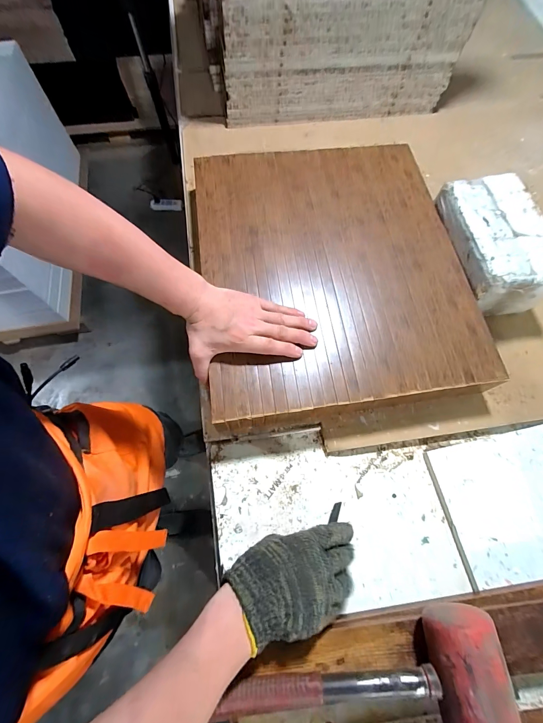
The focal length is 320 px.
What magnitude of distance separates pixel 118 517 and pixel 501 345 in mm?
617

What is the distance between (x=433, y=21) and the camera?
55.4 cm

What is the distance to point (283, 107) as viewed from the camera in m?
0.64

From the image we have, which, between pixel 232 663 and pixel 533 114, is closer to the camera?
pixel 232 663

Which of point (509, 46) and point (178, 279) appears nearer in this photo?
point (178, 279)

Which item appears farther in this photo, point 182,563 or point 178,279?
point 182,563

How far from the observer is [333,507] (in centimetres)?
41.6

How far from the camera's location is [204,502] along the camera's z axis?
1147 mm

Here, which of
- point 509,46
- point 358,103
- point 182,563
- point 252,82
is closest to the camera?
point 252,82

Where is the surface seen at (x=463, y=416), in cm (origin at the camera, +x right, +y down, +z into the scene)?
(27.4, 7.8, 45.4)

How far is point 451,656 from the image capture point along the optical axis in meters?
0.29

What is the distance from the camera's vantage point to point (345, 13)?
0.52 meters

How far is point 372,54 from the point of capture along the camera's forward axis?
1.931 ft

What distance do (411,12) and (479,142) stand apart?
26.6cm

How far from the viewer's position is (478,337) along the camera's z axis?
43.7 cm

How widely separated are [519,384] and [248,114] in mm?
697

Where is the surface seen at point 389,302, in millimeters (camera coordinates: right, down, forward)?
(169, -84, 454)

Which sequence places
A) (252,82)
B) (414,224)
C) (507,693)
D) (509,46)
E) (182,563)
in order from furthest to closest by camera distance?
(182,563), (509,46), (252,82), (414,224), (507,693)

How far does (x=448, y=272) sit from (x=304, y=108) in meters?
0.47

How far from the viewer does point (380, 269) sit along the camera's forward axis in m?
0.47

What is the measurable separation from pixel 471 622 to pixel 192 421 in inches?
43.47

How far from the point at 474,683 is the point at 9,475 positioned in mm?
431

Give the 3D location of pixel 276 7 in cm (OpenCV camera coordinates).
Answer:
(0.8, -57.9, 51.9)
